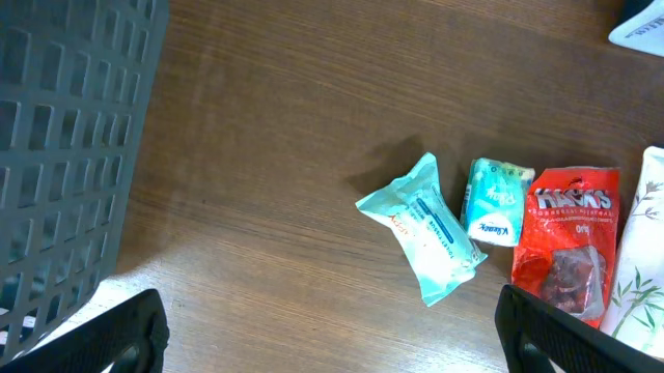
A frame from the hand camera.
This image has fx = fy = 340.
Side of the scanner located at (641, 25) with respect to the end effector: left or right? right
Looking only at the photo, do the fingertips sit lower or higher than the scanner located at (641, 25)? lower
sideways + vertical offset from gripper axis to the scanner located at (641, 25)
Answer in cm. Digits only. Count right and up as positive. [26.1, 7.1]
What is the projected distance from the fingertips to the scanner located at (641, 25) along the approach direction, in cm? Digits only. 24.5
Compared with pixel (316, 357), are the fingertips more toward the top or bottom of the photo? top
